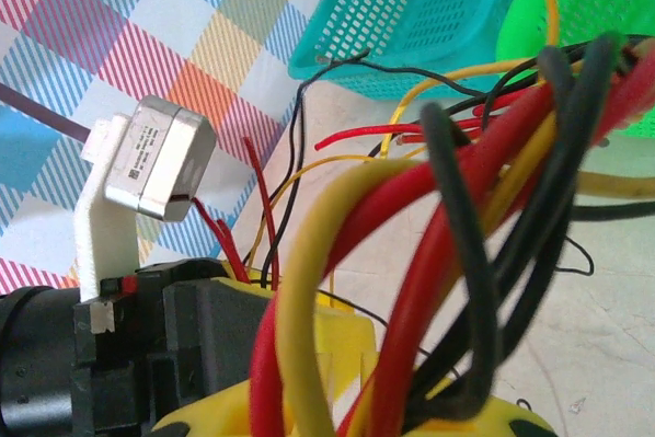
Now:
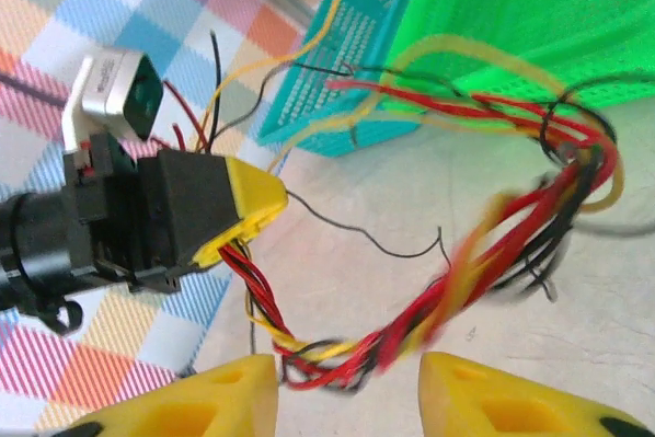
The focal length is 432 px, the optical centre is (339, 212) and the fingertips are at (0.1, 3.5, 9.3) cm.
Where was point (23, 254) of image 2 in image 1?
[6, 398]
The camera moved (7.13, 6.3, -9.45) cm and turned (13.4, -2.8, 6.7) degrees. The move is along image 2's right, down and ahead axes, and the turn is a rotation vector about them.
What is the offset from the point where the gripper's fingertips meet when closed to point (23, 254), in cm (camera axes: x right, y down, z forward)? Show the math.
Match in image 1: (6, 398)
Lens distortion: small
Without the rotation = (6, 398) rotated by (-13.4, 2.8, -6.7) degrees = (24, 567)
Disparity in y = 567 - 254 = 313 px
Pixels from centre = 567 - 212 = 355 px
Depth = (focal length * move down - pixels from centre * move ahead) / disparity = (432 * 6.3 - 355 * (-9.45)) / 313 = (2721.6 - (-3354.75)) / 313 = 6076.35 / 313 = 19.4 cm
Right of the camera: about -14.4 cm
Down from the camera: about 1.9 cm
Offset = (right, down, depth) - fingertips = (-14.4, 1.9, 19.4) - (0.1, 3.5, 9.3) = (-14.5, -1.6, 10.1) cm
Would closing now pinch that exact spot? no
